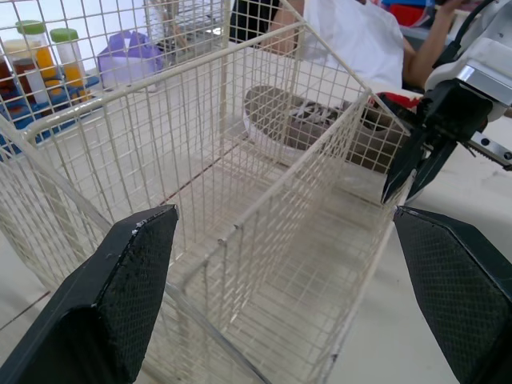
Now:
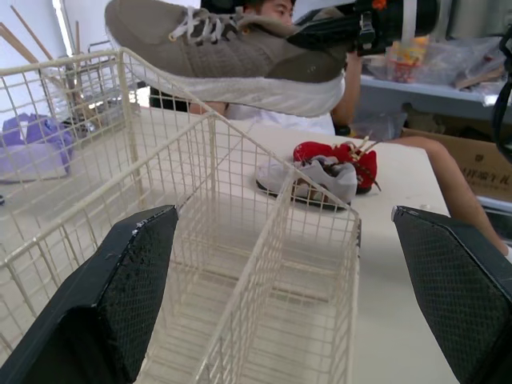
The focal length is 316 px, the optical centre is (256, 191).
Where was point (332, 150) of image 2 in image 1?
[410, 102]
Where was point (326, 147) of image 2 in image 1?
[403, 98]
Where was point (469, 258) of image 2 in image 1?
on the gripper
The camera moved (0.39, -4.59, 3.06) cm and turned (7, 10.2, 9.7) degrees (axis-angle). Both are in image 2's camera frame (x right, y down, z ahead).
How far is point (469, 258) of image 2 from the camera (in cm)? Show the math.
In image 1: it moves with the camera, so can't triangulate
Depth: about 6.5 cm
